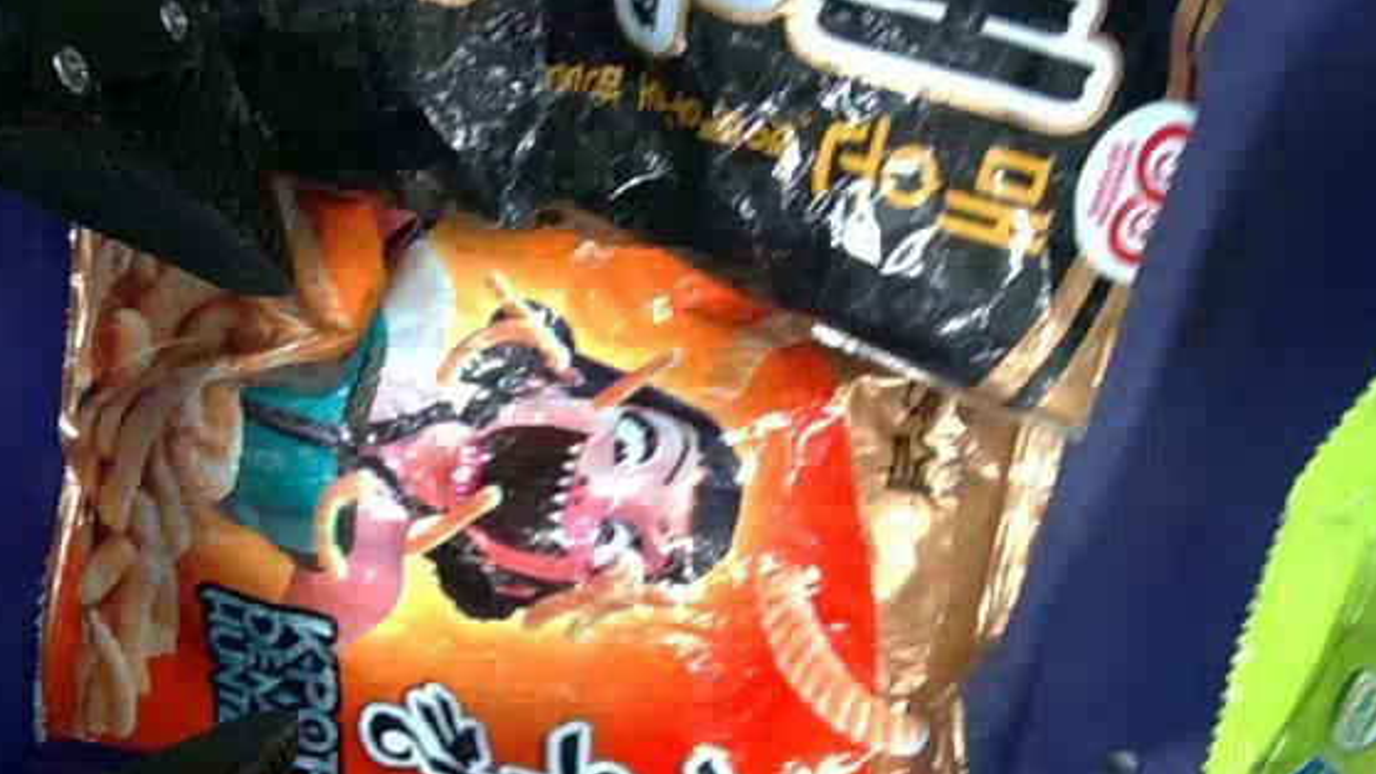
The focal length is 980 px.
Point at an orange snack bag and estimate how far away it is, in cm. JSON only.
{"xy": [617, 590], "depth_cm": 18.4}
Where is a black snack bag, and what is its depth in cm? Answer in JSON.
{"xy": [864, 112], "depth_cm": 14.6}
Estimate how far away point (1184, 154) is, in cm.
18.5
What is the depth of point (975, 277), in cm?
15.2
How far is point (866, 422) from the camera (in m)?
0.18
